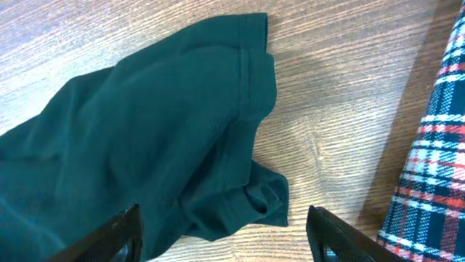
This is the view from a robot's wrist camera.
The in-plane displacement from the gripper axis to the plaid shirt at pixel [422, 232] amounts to 107 millimetres to the right and 35 millimetres down.
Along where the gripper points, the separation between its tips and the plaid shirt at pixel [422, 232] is 24 millimetres.
